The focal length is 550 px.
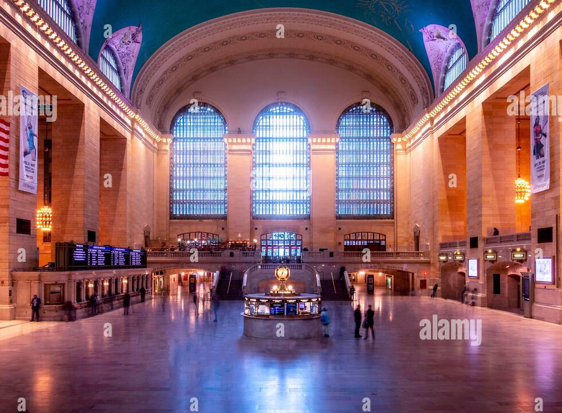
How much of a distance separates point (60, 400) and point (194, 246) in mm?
37061

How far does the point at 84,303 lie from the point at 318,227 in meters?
26.7

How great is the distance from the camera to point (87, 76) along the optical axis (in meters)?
28.9

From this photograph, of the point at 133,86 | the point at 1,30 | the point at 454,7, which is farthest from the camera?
the point at 133,86

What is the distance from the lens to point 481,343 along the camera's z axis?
15326 millimetres

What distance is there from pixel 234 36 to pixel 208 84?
232 inches

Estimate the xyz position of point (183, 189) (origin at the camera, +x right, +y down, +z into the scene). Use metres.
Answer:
(-8.54, -1.46, 48.07)

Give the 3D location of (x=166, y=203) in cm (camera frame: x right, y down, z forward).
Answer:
(-987, -30, 4744)

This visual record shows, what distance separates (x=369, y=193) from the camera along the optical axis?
47.9m

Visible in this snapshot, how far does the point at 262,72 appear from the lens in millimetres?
47156

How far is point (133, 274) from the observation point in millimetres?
31864

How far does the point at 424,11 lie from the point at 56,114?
22.0 meters

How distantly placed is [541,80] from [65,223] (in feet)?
75.7

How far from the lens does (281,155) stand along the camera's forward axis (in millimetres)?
48168

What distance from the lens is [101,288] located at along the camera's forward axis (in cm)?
2619

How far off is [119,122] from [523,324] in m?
26.6

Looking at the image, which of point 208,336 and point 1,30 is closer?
point 208,336

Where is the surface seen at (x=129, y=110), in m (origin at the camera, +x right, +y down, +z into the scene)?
(-10.14, -6.43, 36.77)

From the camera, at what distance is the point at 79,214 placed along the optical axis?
28.3 m

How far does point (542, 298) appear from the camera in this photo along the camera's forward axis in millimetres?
21460

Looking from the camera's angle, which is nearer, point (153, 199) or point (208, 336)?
point (208, 336)

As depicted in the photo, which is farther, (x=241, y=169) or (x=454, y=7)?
(x=241, y=169)

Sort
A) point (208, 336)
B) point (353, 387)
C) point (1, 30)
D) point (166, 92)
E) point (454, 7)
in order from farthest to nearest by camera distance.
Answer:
1. point (166, 92)
2. point (454, 7)
3. point (1, 30)
4. point (208, 336)
5. point (353, 387)
